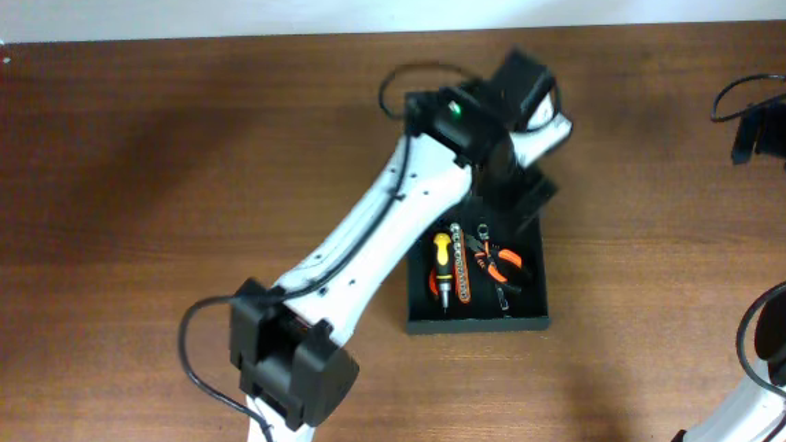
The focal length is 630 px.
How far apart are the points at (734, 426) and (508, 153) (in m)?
0.342
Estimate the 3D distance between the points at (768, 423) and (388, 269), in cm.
38.0
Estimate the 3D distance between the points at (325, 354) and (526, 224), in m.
0.326
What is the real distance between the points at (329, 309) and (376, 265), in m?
0.049
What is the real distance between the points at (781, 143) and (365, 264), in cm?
50.4
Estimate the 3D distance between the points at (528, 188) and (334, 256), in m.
0.282
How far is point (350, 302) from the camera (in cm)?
46.6
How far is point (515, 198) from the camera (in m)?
0.689
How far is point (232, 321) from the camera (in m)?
0.481
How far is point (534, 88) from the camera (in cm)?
59.7
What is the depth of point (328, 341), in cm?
44.8
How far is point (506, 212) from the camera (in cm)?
68.9
